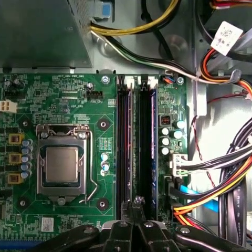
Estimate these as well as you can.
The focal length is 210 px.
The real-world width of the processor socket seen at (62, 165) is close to 31 millimeters.
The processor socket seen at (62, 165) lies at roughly 192 millimeters from the camera.
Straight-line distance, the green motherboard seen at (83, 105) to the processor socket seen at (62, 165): 60 millimeters.
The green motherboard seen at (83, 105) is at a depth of 202 millimeters.
